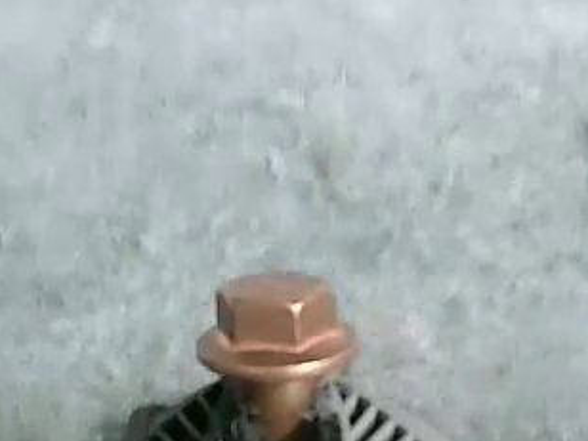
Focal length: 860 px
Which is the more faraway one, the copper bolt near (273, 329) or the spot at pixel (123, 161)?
The spot at pixel (123, 161), it's more distant.

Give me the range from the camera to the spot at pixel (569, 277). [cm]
The spot at pixel (569, 277) sits about 24.6 cm away.

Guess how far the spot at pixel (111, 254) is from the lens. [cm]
Maybe 23.8 cm.

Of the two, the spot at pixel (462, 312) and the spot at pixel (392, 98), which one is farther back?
The spot at pixel (392, 98) is the farther one.

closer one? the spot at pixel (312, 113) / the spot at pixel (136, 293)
The spot at pixel (136, 293) is closer.

